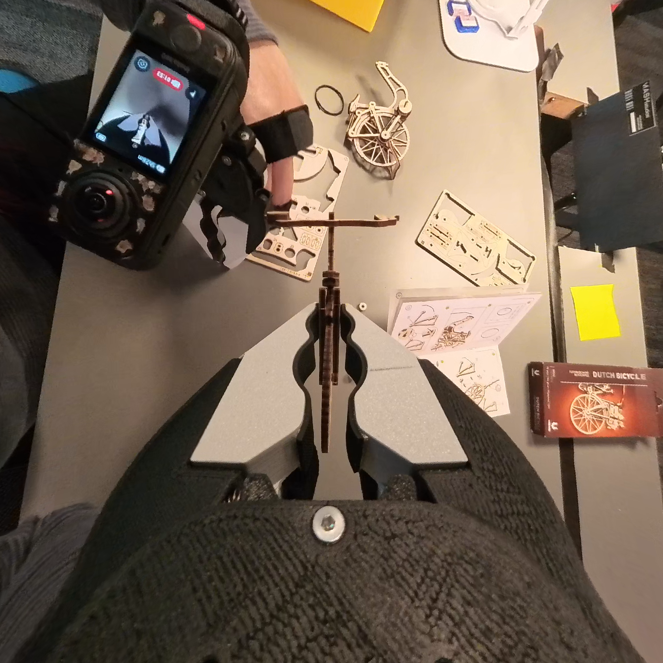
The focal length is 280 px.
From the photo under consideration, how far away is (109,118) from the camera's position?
0.114 m

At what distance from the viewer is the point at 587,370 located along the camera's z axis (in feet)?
1.207

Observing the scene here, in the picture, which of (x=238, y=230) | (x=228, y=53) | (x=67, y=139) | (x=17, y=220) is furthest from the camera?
(x=67, y=139)

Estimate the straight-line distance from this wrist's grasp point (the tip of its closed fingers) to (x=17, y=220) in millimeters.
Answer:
385

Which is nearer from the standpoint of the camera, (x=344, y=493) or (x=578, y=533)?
(x=344, y=493)

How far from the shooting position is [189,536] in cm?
4.9

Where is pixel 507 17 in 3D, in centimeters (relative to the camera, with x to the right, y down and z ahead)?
(27.0, -48.1, 42.6)

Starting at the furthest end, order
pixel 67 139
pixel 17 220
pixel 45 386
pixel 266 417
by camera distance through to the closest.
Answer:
pixel 67 139, pixel 17 220, pixel 45 386, pixel 266 417

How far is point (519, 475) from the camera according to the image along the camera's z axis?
0.062 metres

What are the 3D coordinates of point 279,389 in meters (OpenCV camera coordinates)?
(-0.016, 0.018, 0.084)

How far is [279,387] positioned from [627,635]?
1.994ft

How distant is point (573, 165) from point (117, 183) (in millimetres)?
670

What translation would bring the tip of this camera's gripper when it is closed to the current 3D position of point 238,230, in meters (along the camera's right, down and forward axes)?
(-0.073, -0.066, 0.065)

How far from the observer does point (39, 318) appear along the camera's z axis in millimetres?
270

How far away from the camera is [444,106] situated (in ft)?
1.280

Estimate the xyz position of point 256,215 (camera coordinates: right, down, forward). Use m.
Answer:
(-0.053, -0.082, 0.196)

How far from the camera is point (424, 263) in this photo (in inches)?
13.96

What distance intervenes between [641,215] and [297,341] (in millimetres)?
571

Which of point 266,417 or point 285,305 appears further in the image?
point 285,305

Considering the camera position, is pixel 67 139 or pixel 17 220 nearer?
pixel 17 220

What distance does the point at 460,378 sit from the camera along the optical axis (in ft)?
1.135

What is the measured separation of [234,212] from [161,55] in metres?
0.088

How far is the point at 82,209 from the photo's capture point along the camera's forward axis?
11.4cm

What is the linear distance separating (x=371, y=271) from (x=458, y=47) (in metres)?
0.371

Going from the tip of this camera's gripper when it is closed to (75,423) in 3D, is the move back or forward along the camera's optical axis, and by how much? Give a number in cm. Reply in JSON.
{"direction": "forward", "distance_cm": 9.9}

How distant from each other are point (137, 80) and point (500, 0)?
24.20 inches

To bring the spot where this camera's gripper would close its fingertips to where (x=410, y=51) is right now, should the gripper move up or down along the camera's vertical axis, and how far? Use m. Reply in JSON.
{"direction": "up", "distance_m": 0.375}
